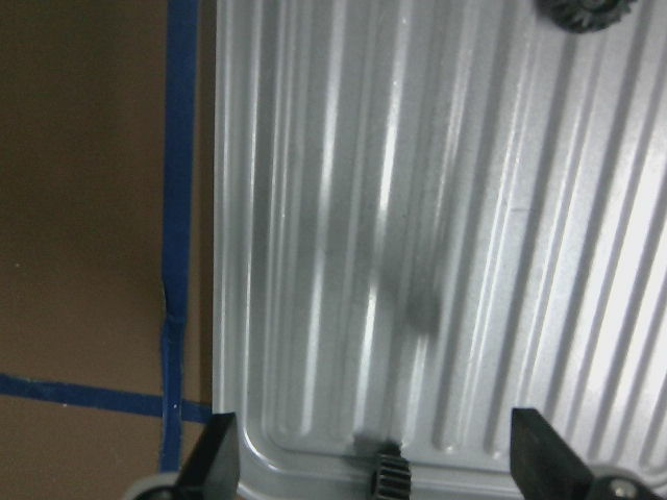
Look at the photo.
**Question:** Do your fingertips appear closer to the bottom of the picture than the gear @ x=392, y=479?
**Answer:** No

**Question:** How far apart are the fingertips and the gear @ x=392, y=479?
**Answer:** Roughly 46 millimetres

